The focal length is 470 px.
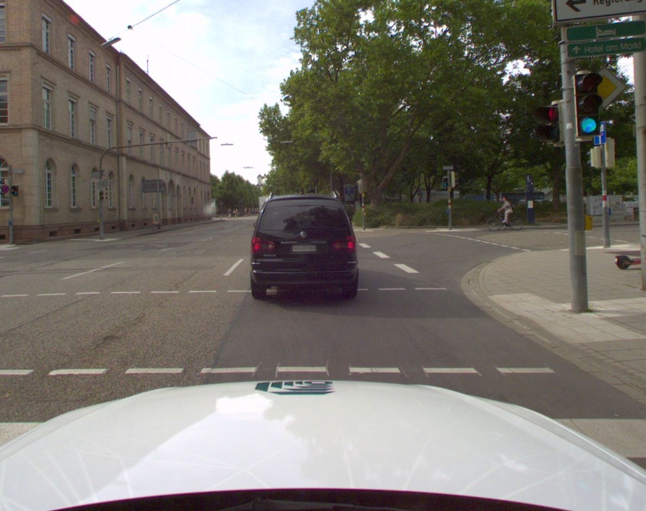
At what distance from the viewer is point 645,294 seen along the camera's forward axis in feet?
24.5

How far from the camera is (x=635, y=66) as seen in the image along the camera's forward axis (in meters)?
7.49

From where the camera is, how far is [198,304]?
7.32 m

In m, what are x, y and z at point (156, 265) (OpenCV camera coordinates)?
(-4.42, 0.25, 12.20)

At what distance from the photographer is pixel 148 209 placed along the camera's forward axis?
41.7 m

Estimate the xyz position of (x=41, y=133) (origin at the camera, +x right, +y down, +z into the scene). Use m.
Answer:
(-15.03, -6.33, 23.50)

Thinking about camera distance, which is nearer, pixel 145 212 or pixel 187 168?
pixel 145 212

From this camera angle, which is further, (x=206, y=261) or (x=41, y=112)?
(x=41, y=112)

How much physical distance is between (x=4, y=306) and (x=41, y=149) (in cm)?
2013

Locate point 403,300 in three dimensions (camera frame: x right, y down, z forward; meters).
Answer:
(1.22, 0.66, 7.60)

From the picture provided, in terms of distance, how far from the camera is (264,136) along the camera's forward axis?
1964 inches

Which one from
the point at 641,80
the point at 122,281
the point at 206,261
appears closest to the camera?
the point at 641,80

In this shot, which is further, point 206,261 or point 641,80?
point 206,261

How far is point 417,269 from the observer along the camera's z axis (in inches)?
436

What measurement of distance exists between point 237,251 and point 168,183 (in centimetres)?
3615

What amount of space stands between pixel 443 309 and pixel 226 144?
44546mm

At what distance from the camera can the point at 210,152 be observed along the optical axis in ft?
251

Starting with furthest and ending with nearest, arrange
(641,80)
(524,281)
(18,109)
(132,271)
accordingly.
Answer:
1. (18,109)
2. (132,271)
3. (524,281)
4. (641,80)

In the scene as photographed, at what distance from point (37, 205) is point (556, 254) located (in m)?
23.4

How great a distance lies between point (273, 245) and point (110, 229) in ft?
99.0

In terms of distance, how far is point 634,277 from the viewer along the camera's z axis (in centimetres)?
874

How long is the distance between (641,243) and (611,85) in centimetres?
262

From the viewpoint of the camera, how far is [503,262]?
1140 cm
